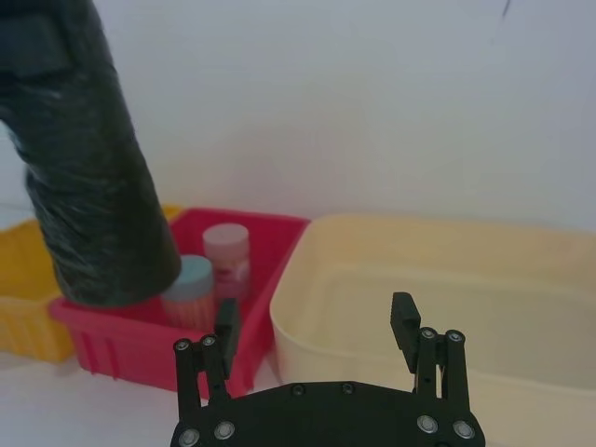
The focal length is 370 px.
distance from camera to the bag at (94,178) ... 15.3 cm.
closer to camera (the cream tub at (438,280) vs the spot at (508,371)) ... The spot at (508,371).
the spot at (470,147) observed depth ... 47.2 cm.
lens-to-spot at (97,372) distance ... 32.8 cm.
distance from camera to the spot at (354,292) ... 43.9 cm.
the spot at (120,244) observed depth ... 17.0 cm.
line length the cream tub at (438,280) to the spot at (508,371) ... 14.5 cm.
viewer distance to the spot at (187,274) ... 32.6 cm.
